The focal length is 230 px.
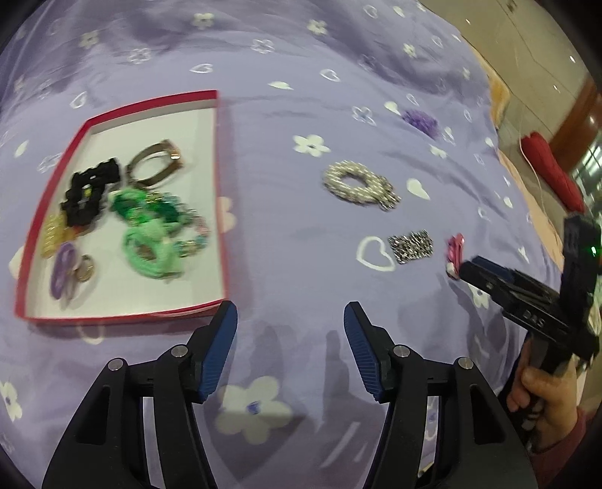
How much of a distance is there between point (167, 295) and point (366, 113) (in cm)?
37.5

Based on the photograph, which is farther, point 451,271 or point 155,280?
point 451,271

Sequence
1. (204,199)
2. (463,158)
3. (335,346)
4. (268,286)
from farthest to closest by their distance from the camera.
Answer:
(463,158)
(204,199)
(268,286)
(335,346)

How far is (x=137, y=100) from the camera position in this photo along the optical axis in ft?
0.796

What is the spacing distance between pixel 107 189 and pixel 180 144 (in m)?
0.096

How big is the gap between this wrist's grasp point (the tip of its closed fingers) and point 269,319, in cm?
2.6

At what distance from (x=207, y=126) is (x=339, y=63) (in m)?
0.355

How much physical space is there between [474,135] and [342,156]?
617 millimetres

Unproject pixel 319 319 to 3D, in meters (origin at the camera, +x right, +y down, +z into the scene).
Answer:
(0.020, 0.048, 0.152)

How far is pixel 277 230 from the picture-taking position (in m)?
0.187

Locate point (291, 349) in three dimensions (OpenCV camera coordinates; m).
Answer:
(0.001, 0.064, 0.137)

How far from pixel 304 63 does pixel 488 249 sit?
0.455 meters

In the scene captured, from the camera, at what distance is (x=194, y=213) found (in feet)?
0.577

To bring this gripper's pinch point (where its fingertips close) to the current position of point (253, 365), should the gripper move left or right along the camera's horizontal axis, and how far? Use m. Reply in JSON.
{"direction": "left", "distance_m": 0.023}

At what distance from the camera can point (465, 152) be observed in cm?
47.0

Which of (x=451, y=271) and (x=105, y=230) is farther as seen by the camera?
(x=451, y=271)

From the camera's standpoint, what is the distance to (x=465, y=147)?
481 mm

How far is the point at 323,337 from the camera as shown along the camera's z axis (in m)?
0.143

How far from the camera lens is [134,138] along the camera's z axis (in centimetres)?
22.1

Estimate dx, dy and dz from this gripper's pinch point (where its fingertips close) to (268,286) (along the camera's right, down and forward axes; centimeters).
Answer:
(-1.5, -0.8, 3.0)

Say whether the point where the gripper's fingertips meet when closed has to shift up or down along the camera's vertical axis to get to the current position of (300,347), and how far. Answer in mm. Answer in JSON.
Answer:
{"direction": "down", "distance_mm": 28}

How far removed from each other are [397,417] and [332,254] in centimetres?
14.4

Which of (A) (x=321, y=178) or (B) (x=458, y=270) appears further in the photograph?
(A) (x=321, y=178)

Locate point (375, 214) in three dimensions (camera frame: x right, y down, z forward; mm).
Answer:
(85, -33, 221)

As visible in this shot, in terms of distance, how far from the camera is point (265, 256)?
172mm

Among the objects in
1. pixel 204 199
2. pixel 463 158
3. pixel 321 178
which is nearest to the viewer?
pixel 204 199

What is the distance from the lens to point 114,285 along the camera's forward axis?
142 millimetres
